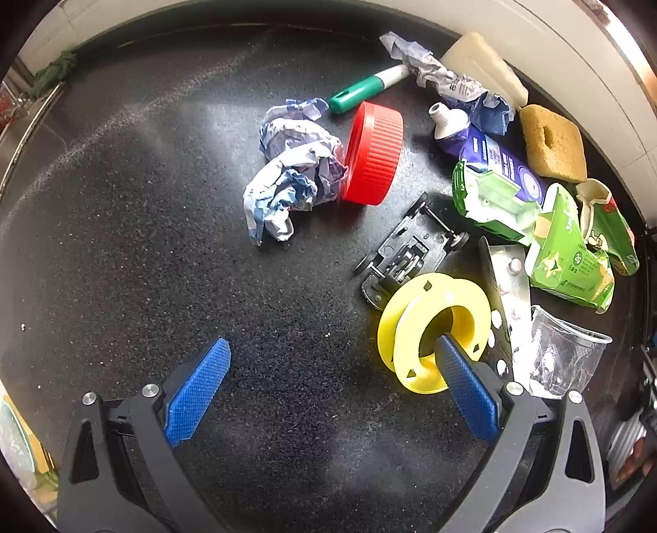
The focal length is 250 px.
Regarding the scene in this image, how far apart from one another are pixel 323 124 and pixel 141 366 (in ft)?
0.887

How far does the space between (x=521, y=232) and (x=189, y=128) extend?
332 mm

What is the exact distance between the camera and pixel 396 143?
0.141 meters

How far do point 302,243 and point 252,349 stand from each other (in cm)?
8.8

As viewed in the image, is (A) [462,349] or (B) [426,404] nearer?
(A) [462,349]

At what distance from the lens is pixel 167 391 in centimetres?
6.6

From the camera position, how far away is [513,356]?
0.182m

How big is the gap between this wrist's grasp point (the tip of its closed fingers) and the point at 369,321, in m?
0.062

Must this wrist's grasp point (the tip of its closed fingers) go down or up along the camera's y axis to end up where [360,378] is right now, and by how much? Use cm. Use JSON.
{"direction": "down", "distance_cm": 5.1}

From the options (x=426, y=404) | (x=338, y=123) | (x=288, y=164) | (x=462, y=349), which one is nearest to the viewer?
(x=462, y=349)

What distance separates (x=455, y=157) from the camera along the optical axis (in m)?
0.199

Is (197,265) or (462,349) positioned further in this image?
(197,265)

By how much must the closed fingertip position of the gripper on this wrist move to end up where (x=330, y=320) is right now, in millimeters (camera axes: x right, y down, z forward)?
(2, 5, 51)

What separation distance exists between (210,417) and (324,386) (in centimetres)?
10.2

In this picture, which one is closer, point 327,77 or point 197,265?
point 197,265

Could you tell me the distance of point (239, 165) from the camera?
0.629 feet

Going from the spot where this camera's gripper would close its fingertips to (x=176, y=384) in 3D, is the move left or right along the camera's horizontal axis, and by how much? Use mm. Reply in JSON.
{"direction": "left", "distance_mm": 53}

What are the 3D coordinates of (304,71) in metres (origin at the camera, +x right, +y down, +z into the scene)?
(-0.025, -0.209, 0.210)

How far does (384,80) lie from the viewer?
19.8 cm

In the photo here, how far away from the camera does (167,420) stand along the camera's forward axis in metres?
0.055

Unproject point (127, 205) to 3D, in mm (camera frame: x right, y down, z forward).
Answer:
(-192, -58, 181)

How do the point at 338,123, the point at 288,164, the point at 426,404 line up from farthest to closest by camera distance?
the point at 338,123 > the point at 426,404 > the point at 288,164

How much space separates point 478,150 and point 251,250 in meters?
0.225

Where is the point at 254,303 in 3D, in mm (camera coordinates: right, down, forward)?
(-54, 28, 179)

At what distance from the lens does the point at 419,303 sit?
140mm

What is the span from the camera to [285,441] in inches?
6.51

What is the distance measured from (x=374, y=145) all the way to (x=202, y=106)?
0.191 m
